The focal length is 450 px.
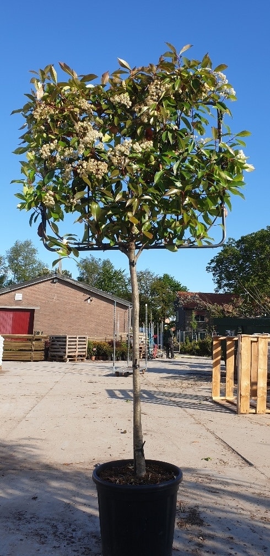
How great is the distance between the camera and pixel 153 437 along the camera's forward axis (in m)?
6.51

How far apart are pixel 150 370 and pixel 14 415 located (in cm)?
976

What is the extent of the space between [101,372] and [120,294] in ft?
132

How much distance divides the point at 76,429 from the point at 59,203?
461cm

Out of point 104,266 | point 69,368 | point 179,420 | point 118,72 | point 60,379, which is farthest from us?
point 104,266

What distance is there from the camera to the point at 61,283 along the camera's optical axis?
29203 millimetres

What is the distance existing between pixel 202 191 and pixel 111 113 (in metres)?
0.93

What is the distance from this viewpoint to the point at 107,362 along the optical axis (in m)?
22.6

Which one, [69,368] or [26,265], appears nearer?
[69,368]

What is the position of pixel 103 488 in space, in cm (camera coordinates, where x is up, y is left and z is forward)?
(-141, 21, 304)

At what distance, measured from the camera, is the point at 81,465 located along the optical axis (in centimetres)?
526

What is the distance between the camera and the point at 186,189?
128 inches

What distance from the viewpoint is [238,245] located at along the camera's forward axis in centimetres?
4316

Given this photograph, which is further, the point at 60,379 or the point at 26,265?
the point at 26,265

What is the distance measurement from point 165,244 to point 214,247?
41 cm

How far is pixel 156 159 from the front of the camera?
11.2ft

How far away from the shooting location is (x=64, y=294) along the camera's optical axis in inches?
1140

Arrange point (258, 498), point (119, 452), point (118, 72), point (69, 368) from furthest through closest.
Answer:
point (69, 368) → point (119, 452) → point (258, 498) → point (118, 72)

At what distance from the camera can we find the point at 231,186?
3.32 meters

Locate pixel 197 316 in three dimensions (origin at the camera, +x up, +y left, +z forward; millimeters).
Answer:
(-4816, -7865, 56938)

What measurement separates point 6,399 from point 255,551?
7.54 metres

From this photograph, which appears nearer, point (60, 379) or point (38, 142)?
point (38, 142)

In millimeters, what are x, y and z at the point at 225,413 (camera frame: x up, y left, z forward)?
(-2547, -1690, 8492)
